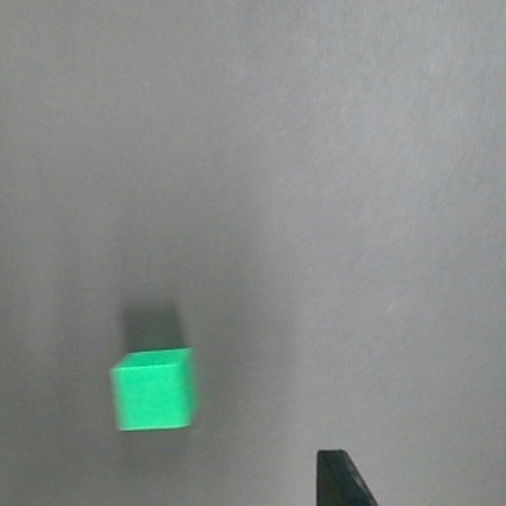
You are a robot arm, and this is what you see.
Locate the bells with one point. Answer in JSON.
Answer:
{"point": null}
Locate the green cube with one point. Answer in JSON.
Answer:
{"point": [152, 390]}
